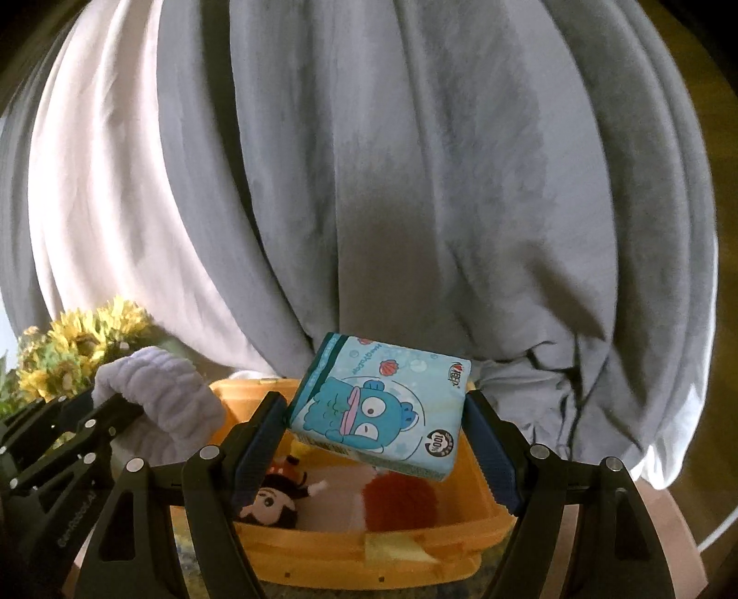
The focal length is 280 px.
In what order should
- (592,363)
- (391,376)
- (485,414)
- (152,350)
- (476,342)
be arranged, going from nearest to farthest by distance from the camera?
(485,414), (391,376), (152,350), (592,363), (476,342)

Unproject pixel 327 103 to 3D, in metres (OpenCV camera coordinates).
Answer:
(-0.051, -0.235, 0.247)

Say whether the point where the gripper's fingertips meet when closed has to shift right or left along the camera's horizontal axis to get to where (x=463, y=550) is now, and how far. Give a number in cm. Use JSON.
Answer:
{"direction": "right", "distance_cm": 5.7}

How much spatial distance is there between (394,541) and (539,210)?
27.7 cm

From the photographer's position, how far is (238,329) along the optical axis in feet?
1.442

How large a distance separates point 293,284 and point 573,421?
414 millimetres

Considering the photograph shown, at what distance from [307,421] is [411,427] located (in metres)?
0.040

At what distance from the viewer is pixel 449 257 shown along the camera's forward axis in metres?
0.360

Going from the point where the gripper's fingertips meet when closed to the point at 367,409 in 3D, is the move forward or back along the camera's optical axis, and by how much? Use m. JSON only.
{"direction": "back", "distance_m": 0.023}

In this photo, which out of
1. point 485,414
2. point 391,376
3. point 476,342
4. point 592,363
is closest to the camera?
point 485,414

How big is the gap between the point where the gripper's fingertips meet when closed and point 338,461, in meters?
0.247

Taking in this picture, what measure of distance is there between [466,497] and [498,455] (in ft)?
0.600

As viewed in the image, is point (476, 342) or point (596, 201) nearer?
point (596, 201)

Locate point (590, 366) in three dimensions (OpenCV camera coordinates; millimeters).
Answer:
(262, 60, 267)

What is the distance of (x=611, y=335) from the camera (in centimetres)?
22.8

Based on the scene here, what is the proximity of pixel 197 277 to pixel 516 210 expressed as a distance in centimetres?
44.5

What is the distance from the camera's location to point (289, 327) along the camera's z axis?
0.346m

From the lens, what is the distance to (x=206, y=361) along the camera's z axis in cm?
40.7

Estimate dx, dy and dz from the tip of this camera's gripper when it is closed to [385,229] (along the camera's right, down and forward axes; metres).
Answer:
(0.010, -0.119, 0.133)

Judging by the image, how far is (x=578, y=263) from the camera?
0.696 feet

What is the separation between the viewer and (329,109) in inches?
9.95

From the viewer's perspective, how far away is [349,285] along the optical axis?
0.987 ft

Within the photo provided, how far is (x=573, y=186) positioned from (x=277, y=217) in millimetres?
294

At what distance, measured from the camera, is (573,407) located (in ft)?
1.021

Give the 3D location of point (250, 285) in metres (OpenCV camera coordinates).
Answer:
(-0.144, -0.036, 0.310)

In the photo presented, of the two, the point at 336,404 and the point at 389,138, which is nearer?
the point at 336,404

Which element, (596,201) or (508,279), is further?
(508,279)
